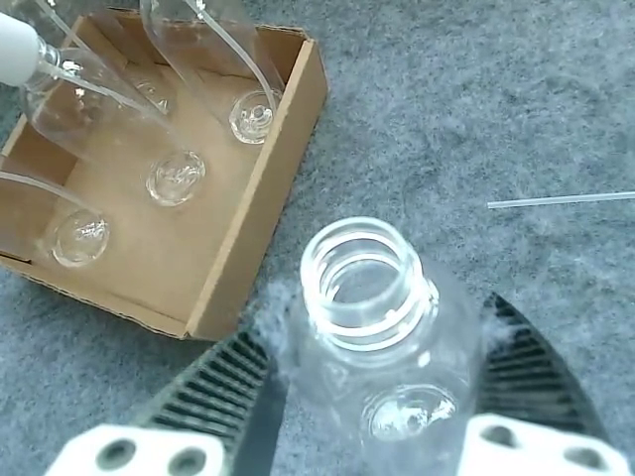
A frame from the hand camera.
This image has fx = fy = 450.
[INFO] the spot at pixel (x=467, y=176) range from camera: 222 mm.
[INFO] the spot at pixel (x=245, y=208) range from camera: 197 mm.
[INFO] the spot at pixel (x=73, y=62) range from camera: 182 mm.
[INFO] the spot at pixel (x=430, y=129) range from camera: 234 mm.
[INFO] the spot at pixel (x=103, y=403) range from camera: 231 mm.
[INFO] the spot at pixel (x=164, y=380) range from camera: 227 mm.
